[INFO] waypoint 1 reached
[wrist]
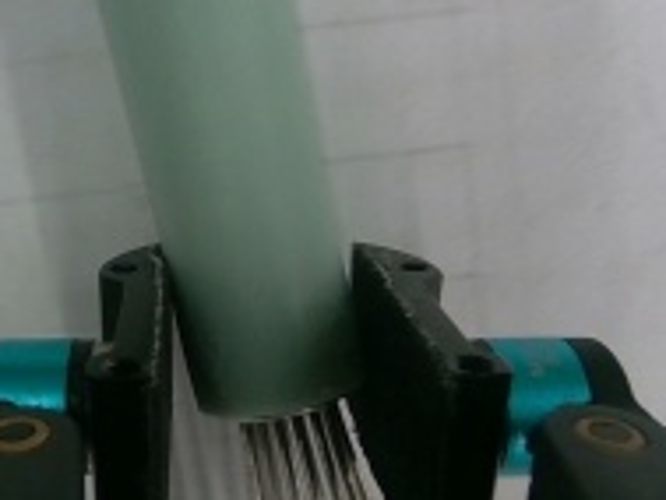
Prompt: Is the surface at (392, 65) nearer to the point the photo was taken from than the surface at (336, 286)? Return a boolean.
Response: False

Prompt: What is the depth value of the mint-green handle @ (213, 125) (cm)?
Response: Approximately 8.2 centimetres

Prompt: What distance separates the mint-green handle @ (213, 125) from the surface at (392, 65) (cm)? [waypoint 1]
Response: Approximately 3.8 centimetres

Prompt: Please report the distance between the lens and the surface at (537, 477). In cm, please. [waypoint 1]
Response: Approximately 7.1 centimetres

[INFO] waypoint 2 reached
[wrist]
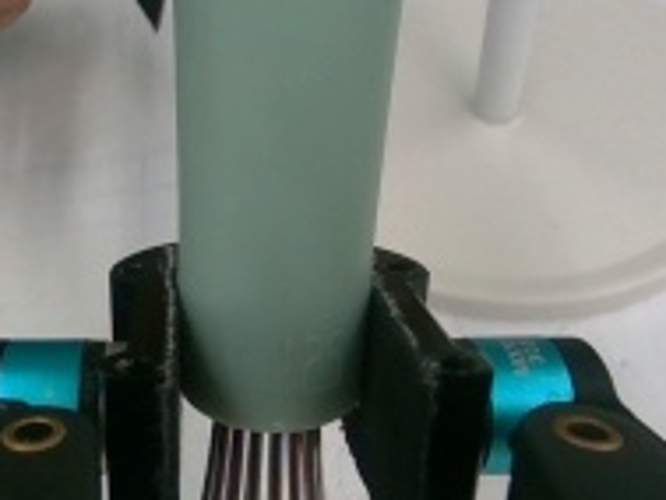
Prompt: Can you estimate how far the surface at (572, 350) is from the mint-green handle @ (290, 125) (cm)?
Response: Approximately 3.9 centimetres

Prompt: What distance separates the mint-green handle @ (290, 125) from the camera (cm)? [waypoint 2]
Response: Approximately 8.0 centimetres

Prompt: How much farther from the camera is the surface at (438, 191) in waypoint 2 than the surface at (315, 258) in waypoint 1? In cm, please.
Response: 24.8 centimetres

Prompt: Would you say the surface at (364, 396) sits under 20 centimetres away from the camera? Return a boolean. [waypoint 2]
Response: True

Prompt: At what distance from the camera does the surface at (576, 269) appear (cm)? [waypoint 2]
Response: Approximately 30.8 centimetres

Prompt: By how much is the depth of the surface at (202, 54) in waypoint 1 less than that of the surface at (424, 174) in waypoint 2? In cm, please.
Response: 26.0 centimetres

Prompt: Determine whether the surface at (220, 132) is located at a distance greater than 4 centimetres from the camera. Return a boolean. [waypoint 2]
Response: True

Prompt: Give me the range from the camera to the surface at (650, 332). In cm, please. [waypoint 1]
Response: Approximately 12.6 centimetres

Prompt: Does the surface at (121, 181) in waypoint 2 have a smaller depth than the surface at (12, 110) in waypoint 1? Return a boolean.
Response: False

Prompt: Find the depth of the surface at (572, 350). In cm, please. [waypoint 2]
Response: Approximately 8.8 centimetres

